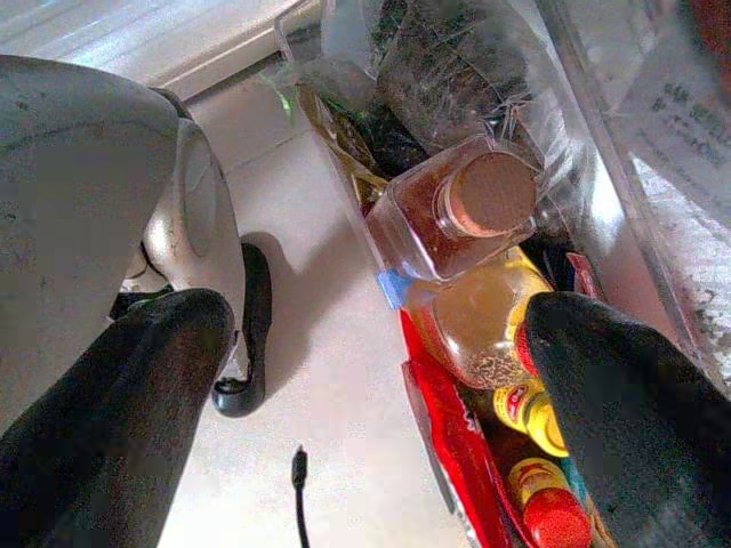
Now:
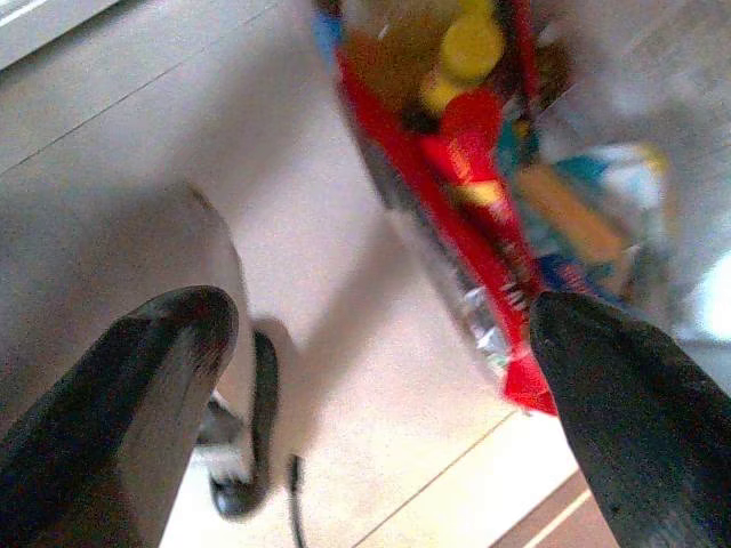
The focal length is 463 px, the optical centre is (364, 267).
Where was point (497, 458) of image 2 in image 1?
out of view
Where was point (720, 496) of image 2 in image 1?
on the gripper
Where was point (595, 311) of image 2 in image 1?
on the gripper
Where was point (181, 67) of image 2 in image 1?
hidden
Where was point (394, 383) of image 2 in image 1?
[376, 523]
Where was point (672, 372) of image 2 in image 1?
on the gripper
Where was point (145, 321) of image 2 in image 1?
on the gripper
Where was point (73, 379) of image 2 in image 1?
on the gripper
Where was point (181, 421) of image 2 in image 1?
on the gripper
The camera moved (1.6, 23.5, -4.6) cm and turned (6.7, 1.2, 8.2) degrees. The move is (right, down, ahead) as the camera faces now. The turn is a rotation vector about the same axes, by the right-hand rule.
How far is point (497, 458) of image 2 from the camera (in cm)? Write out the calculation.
Match in image 1: out of view, so can't triangulate
Depth ≈ 58.0 cm
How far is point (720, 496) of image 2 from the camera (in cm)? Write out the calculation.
Match in image 1: it moves with the camera, so can't triangulate
Depth ≈ 5.4 cm
